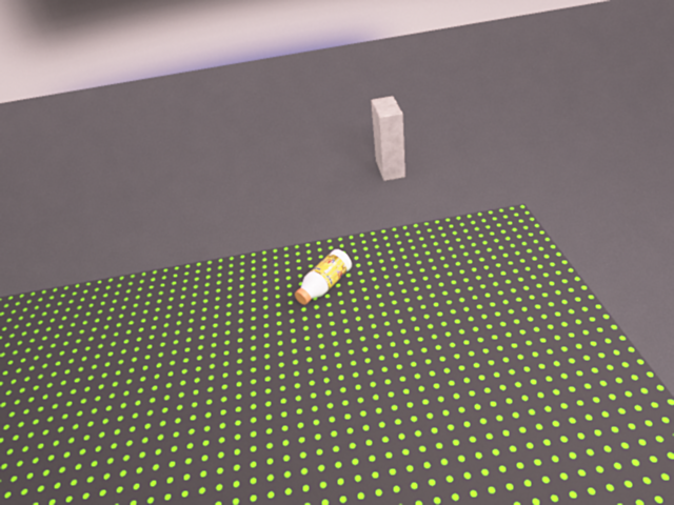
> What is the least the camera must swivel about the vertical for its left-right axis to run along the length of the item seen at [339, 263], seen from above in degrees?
52°
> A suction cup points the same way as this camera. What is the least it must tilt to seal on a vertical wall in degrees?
39°
